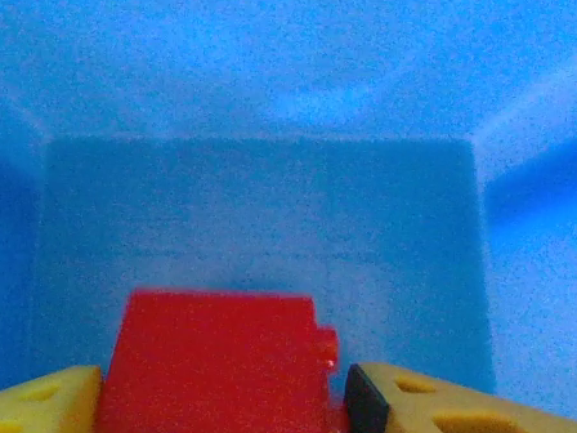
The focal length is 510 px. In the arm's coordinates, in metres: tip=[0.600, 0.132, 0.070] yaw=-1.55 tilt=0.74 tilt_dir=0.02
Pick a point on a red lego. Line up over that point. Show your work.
Red lego: at (219, 418)
Where the gripper would land: (226, 392)
Offset right in the picture ≈ -0.001 m
Offset up in the picture ≈ -0.002 m
Picture right, in the arm's axes = (cos(yaw), sin(yaw)) = (cos(-1.55), sin(-1.55)) = (0.021, -1.000)
Picture up, in the arm's axes = (-sin(yaw), cos(yaw)) = (1.000, 0.021)
Move = offset right · picture right + offset up · picture up = -0.001 · (0.021, -1.000) + (-0.002) · (1.000, 0.021) = (-0.002, 0.001) m
Target = tip + move = (0.600, 0.132) + (-0.002, 0.001) = (0.598, 0.133) m
Distance to move = √((-0.002)² + 0.001²) = 0.002 m
Lined up before the move (within 0.02 m)? 0.002 < 0.02, so yes
